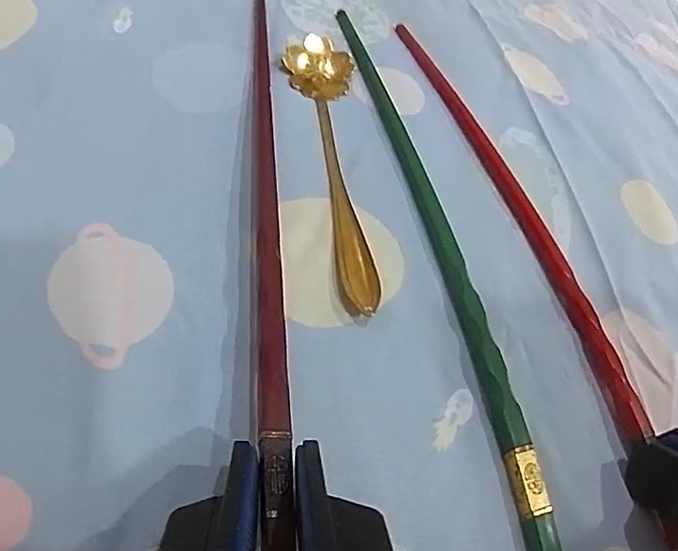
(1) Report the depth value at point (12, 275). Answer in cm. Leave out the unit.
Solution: 14
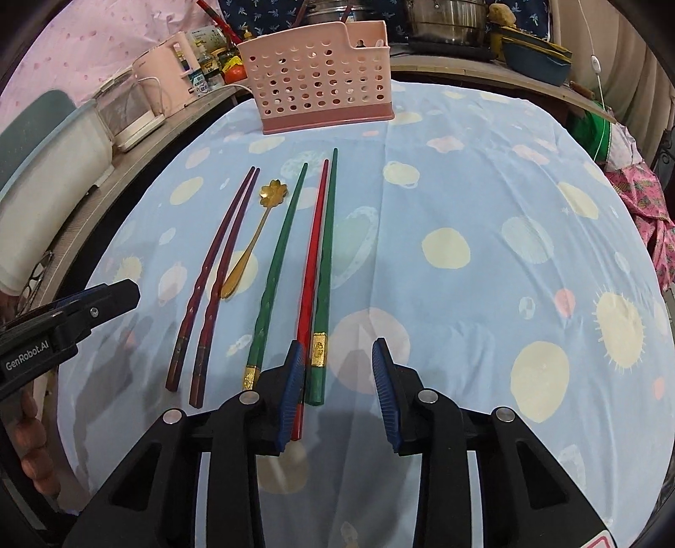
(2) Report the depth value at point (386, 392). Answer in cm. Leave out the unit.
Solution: 9
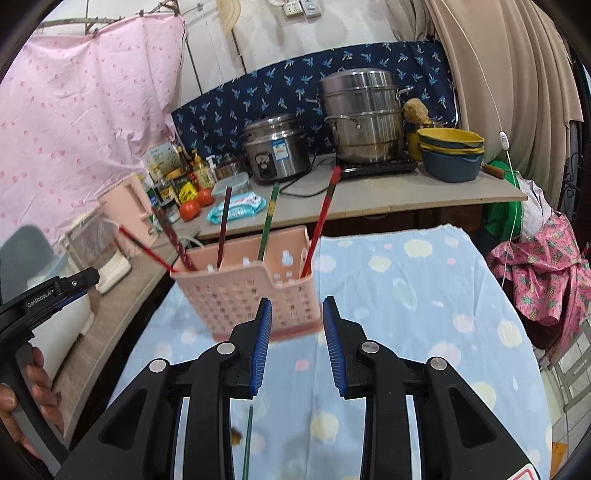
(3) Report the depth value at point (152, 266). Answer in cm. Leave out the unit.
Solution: 53
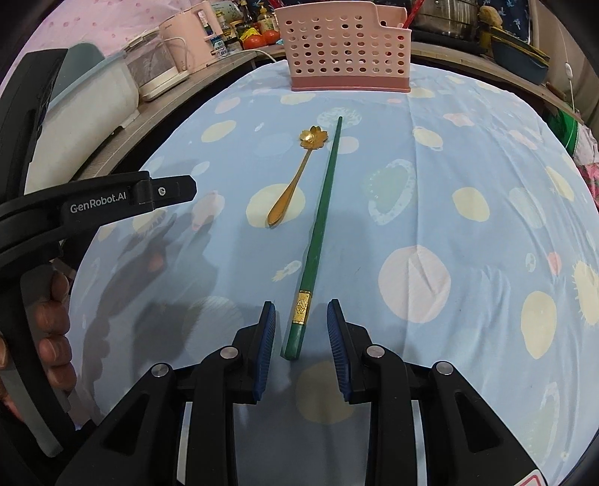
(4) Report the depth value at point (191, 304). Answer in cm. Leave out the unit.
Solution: 15
